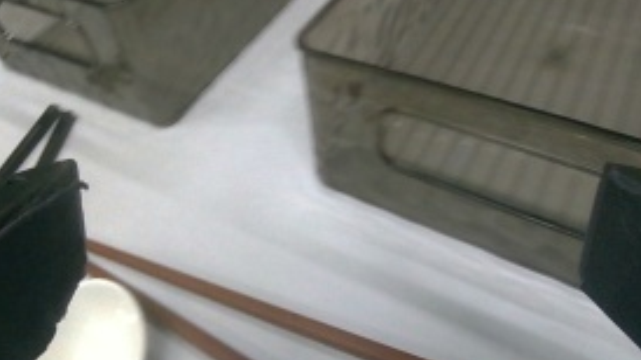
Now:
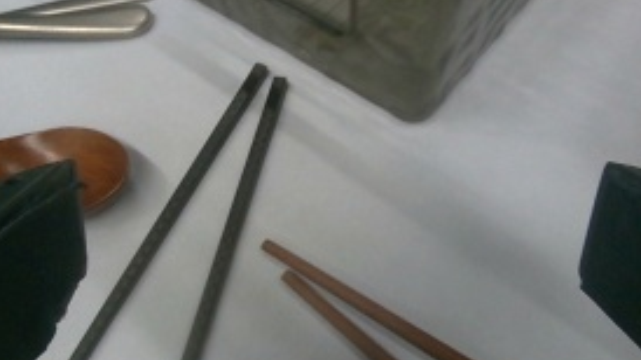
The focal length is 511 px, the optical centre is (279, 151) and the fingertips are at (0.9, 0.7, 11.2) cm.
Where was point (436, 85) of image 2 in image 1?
[172, 93]
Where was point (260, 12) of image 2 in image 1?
[51, 67]
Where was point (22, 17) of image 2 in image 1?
out of view
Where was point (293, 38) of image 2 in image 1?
[81, 83]
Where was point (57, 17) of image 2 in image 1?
out of view
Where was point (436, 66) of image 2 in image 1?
[158, 76]
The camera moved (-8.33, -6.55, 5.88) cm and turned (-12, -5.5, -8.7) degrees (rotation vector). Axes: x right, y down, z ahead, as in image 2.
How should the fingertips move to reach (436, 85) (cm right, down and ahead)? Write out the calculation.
Match in image 1: (172, 93)
Lens distortion: small
Without the rotation = (172, 93) rotated by (12, 5.5, 8.7) degrees = (237, -30)
Parallax in x = 237 - 436 = -199 px
Pixels from centre = 237 - 279 = -42 px
Depth = (focal length · move right - pixels from centre · move ahead) / parallax = (511 · (-8.33) - (-42) · 5.88) / (-199) = (-4256.63 - (-246.96)) / (-199) = -4009.67 / (-199) = 20.1 cm
Right of the camera = (x - centre x) · depth / focal length = (436 - 279) · 20.1 / 511 = 6.2 cm
Down from the camera = (y - centre y) · depth / focal length = (85 - 151) · 20.1 / 511 = -2.6 cm
From the fingertips = (right, down, depth) - fingertips = (6.2, -2.6, 20.1) - (0.9, 0.7, 11.2) = (5.3, -3.3, 8.9) cm
Would the fingertips close on that exact spot? no
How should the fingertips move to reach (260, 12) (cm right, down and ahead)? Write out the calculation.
Match in image 1: (51, 67)
Lens distortion: small
Without the rotation = (51, 67) rotated by (12, 5.5, 8.7) degrees = (119, -75)
Parallax in x = 119 - 260 = -141 px
Pixels from centre = 119 - 279 = -160 px
Depth = (focal length · move right - pixels from centre · move ahead) / parallax = (511 · (-8.33) - (-160) · 5.88) / (-141) = (-4256.63 - (-940.8)) / (-141) = -3315.83 / (-141) = 23.5 cm
Right of the camera = (x - centre x) · depth / focal length = (260 - 279) · 23.5 / 511 = -0.9 cm
Down from the camera = (y - centre y) · depth / focal length = (12 - 151) · 23.5 / 511 = -6.4 cm
From the fingertips = (right, down, depth) - fingertips = (-0.9, -6.4, 23.5) - (0.9, 0.7, 11.2) = (-1.8, -7.1, 12.3) cm
Would the fingertips close on that exact spot? no
